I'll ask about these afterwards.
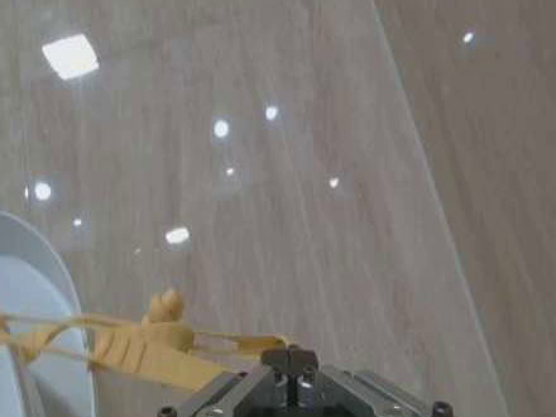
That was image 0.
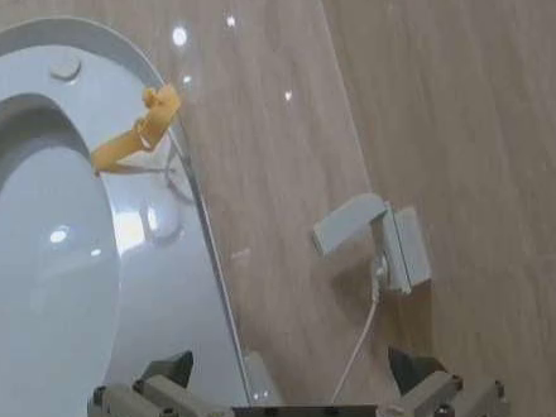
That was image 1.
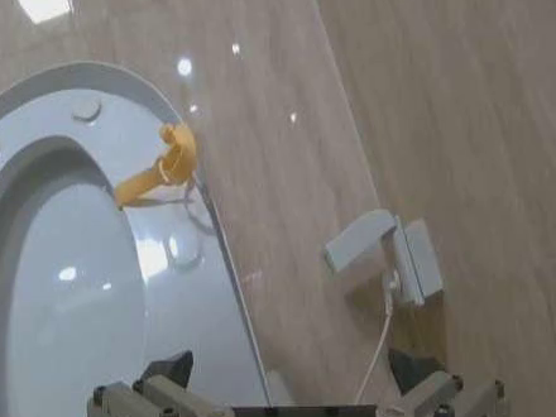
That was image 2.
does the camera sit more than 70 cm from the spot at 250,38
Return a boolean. True
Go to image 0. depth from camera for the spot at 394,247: 47.6 cm.
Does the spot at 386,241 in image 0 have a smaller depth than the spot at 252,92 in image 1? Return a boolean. True
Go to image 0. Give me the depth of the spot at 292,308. 46.8 cm.
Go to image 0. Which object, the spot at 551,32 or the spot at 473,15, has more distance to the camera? The spot at 473,15.
